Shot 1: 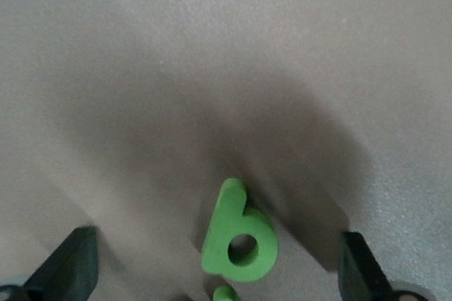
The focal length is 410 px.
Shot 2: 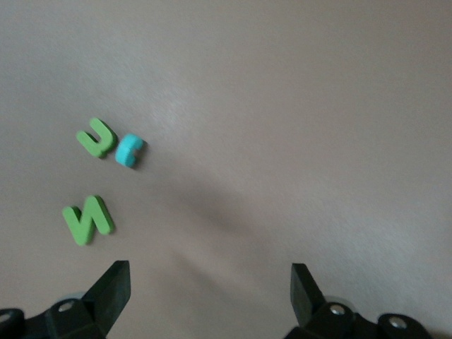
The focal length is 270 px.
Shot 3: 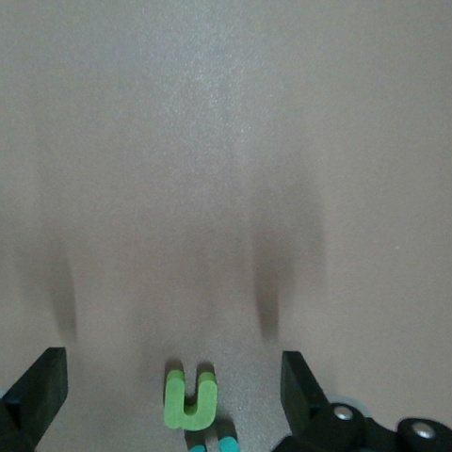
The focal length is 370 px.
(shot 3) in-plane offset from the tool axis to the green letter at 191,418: 1 centimetre right and 2 centimetres down
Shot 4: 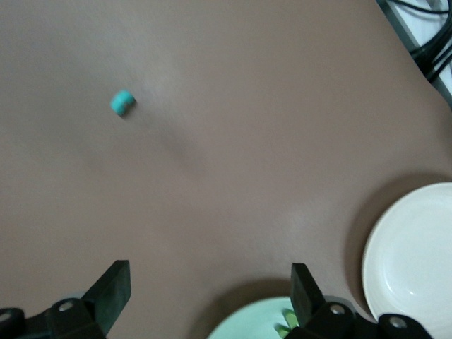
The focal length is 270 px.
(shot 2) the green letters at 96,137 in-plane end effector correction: 9 centimetres left and 9 centimetres up
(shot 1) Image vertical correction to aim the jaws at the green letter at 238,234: up
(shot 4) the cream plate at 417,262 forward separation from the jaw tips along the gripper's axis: 16 centimetres
